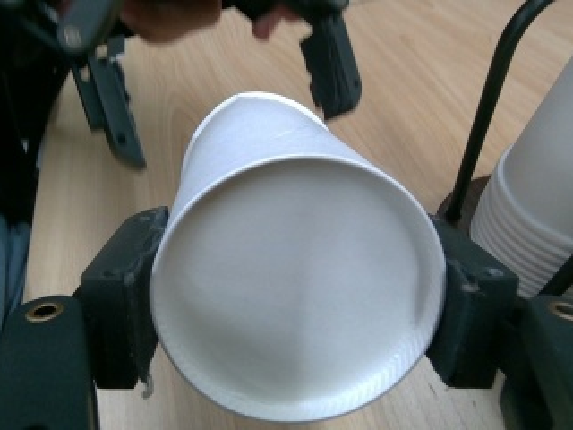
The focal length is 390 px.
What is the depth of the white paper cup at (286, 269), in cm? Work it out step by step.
Actual size ≈ 5.2 cm
Endpoints: (194, 384), (371, 166)
Size in the image = √((371 − 194)² + (384 − 166)²) = 281 px
Depth = focal length × actual size / size in the image = 390 × 5.2 / 281 = 7.2 cm
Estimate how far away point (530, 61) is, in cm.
31.0
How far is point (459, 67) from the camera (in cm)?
32.0
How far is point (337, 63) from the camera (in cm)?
16.3
